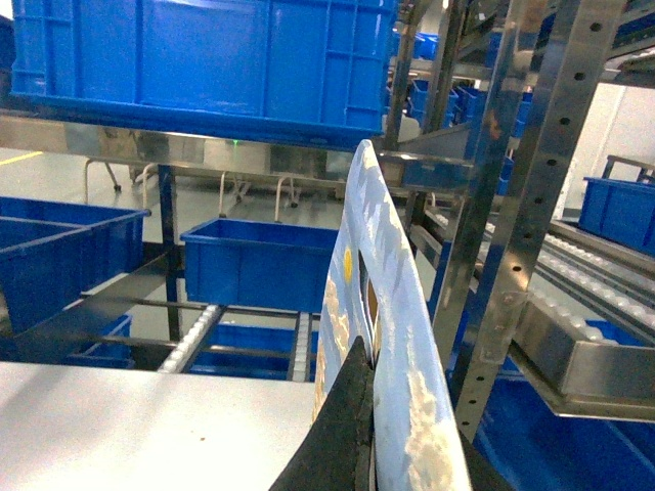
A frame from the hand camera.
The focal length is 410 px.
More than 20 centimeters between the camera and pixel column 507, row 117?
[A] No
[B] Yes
B
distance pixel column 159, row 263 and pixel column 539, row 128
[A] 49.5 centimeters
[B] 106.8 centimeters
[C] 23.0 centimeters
B
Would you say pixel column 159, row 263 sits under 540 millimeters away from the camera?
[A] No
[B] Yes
A
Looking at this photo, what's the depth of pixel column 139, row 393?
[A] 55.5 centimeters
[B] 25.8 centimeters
A
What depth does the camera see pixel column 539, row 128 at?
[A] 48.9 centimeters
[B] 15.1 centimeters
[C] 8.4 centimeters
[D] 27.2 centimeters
A
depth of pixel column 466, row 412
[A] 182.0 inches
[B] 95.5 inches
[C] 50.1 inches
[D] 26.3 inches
D
